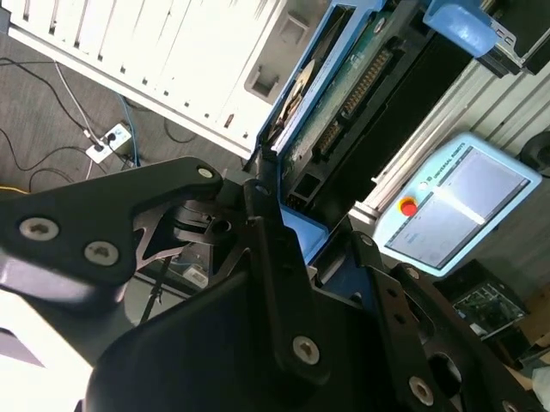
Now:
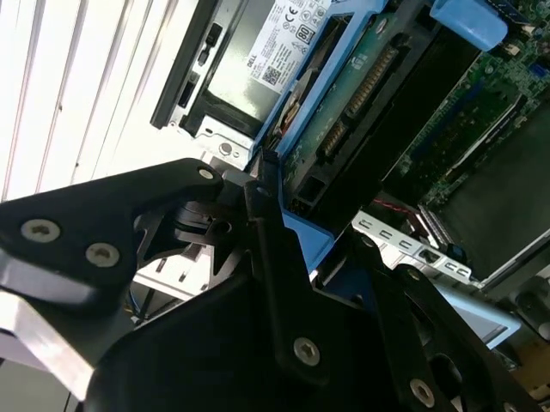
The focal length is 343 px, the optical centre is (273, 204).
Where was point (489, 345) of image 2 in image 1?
[513, 201]
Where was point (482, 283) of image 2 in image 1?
[523, 57]
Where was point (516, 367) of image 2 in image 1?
[523, 316]
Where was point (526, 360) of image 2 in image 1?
[534, 308]
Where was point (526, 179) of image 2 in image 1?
out of view
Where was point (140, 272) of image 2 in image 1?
[210, 128]
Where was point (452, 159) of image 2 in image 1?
out of view
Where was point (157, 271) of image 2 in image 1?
[225, 127]
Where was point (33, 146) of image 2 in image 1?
out of view
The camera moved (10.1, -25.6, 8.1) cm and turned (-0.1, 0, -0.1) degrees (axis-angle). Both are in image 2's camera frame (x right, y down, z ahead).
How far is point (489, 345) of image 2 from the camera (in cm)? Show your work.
Same point in image 1: (513, 201)
Lens distortion: small
With the camera's turn undone = (513, 201) rotated by (0.1, 0, 0.1) degrees = (513, 201)
Shift in y = 201 - 345 = -144 px
Pixels from centre = 201 - 204 = -3 px
Depth = (focal length * move down - pixels from centre * move ahead) / shift = (343 * (-25.6) - (-3) * 8.1) / (-144) = (-8780.8 - (-24.3)) / (-144) = -8756.5 / (-144) = 60.8 cm
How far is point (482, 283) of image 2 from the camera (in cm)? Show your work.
Same point in image 1: (523, 57)
Lens distortion: small
With the camera's turn undone = (523, 57) rotated by (0.1, 0, 0.1) degrees = (523, 57)
Shift in y = 57 - 283 = -226 px
Pixels from centre = 57 - 204 = -147 px
Depth = (focal length * move down - pixels from centre * move ahead) / shift = (343 * (-25.6) - (-147) * 8.1) / (-226) = (-8780.8 - (-1190.7)) / (-226) = -7590.1 / (-226) = 33.6 cm
